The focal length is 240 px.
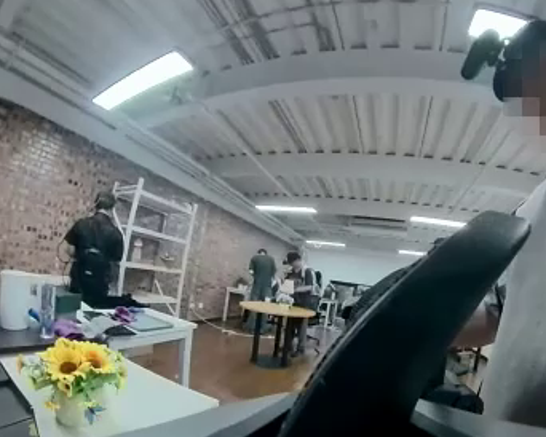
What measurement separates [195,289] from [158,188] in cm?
191.2

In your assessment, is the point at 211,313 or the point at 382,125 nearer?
the point at 382,125

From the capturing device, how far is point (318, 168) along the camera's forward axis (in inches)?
135.74

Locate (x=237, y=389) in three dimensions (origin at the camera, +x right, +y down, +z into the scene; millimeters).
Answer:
(-419, 1568, 1929)

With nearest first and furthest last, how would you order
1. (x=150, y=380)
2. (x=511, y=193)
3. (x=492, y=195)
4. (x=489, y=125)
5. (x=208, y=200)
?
(x=150, y=380)
(x=489, y=125)
(x=511, y=193)
(x=492, y=195)
(x=208, y=200)

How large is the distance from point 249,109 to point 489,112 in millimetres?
2504

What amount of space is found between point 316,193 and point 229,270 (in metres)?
2.511

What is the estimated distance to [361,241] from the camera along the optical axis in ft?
15.609

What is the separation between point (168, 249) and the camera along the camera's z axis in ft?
12.817

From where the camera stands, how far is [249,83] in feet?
6.995

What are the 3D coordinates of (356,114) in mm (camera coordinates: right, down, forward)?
(841, -1162, 2505)

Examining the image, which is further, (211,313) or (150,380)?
(211,313)

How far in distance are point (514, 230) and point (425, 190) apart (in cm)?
434.3

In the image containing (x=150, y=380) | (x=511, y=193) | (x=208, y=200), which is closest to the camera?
(x=150, y=380)

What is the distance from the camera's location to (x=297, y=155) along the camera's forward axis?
11.946 ft

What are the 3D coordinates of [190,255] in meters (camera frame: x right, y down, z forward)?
(-1.504, 0.634, 4.423)

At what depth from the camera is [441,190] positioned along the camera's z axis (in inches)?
134.45

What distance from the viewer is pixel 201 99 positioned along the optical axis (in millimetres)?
2379

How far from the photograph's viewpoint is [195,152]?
13.858ft

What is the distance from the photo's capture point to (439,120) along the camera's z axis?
2115mm

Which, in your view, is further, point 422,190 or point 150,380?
point 422,190

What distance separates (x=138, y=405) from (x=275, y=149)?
3564mm

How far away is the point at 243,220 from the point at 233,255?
84.9 centimetres
